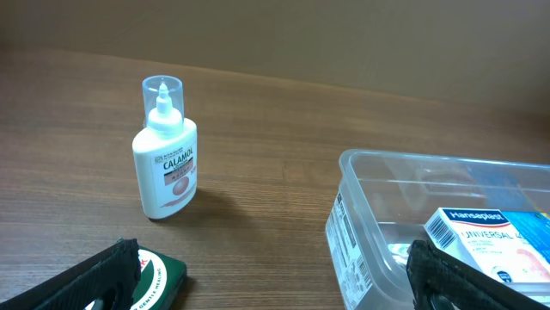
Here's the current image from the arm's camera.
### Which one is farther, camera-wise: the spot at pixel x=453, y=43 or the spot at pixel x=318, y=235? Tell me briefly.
I think the spot at pixel x=453, y=43.

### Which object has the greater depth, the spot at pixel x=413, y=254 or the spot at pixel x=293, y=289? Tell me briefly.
The spot at pixel x=293, y=289 is more distant.

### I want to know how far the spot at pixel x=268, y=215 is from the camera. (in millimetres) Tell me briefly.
307 mm from the camera.

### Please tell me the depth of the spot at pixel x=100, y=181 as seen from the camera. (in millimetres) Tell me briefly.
307 mm, roughly.

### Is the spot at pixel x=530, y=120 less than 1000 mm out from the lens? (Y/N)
Y

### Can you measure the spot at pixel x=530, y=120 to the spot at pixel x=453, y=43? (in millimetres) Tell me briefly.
They're about 284 mm apart.

